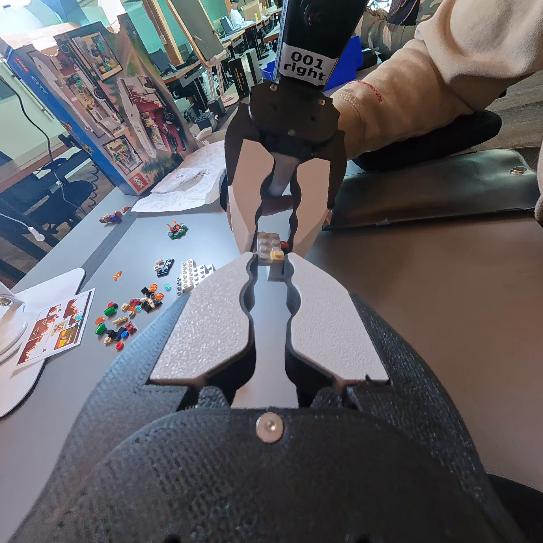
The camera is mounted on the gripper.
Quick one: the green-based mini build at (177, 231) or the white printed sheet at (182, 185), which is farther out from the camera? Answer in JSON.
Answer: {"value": "white printed sheet"}
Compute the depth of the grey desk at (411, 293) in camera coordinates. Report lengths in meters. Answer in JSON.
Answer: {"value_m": 0.200}
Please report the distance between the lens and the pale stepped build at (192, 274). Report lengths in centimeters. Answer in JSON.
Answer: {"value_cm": 27.9}
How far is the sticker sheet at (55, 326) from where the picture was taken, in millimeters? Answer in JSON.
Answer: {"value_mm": 306}
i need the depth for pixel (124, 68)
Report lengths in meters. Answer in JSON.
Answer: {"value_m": 0.456}
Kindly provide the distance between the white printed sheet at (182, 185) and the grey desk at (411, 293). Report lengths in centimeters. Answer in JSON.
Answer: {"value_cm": 46.8}
